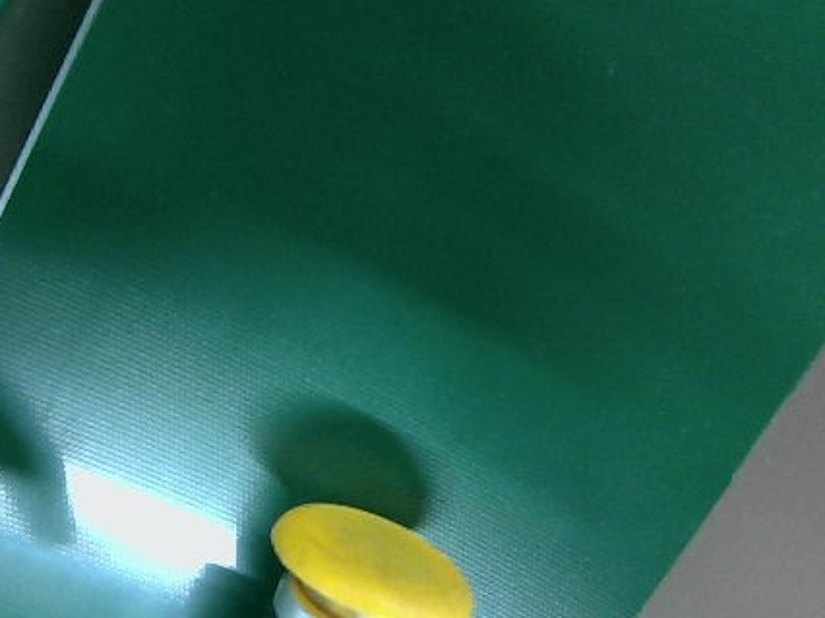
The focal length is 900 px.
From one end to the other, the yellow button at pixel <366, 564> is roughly 3.7cm.
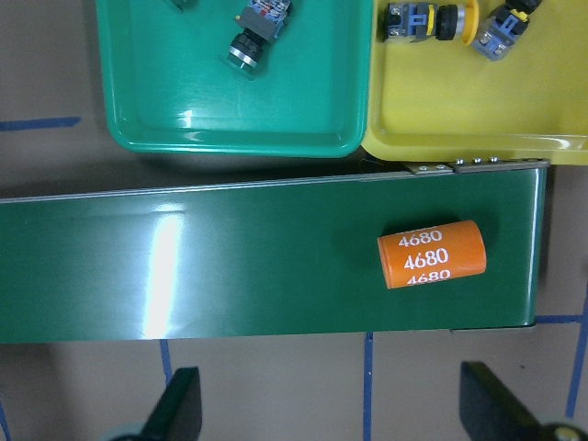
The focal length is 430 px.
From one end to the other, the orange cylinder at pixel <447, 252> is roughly 8.5cm.
